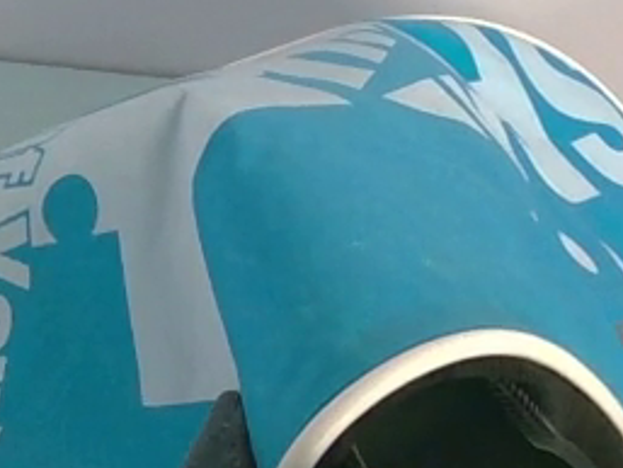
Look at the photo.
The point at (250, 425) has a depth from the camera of 11.2 centimetres.
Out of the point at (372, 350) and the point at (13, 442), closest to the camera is the point at (372, 350).
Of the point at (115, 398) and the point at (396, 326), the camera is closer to the point at (396, 326).
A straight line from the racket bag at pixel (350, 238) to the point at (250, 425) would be 3.1 centimetres long.
